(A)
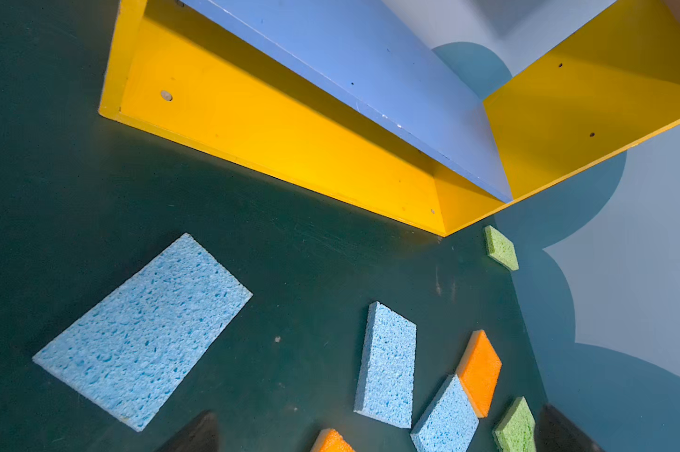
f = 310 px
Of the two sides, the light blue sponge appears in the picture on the left.
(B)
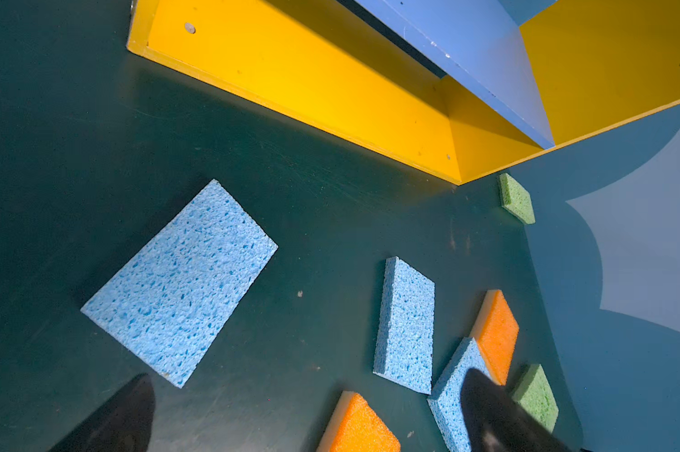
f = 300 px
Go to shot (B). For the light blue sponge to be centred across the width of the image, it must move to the left.
